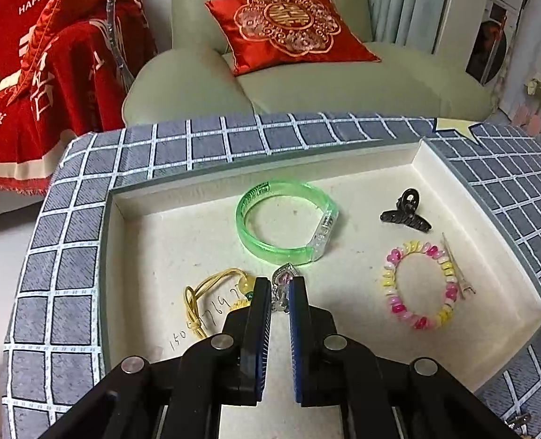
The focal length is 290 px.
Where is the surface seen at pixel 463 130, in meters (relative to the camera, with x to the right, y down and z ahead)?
(0.283, -0.130, 0.344)

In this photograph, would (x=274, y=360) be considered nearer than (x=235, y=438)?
No

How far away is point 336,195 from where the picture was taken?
9.44 inches

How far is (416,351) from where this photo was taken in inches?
6.10

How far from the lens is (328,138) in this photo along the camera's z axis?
1.003ft

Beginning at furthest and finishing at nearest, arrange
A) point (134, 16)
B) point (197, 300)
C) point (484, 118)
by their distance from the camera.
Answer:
point (134, 16)
point (484, 118)
point (197, 300)

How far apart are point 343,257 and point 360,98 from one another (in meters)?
0.48

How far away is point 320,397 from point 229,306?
4.57 inches

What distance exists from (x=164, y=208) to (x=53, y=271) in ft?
0.35

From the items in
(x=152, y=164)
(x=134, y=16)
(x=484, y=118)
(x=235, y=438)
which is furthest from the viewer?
(x=134, y=16)

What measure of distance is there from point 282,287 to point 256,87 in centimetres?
53.0

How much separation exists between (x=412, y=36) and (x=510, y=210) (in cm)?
97.4

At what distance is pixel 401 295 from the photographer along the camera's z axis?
18.0 cm

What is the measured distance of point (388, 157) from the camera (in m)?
0.26

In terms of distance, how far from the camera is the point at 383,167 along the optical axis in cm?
26.6

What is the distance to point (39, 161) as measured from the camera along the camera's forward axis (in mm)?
587

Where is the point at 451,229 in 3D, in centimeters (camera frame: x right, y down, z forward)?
(16.0, 1.0, 22.2)

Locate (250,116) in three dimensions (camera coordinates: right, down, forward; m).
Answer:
(-0.024, -0.118, 0.317)

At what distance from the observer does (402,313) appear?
0.17 meters

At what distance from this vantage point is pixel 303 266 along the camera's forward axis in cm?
19.5

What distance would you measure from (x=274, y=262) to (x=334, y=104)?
0.46 m

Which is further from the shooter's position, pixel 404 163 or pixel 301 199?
pixel 404 163

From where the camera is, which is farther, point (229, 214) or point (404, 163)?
point (404, 163)
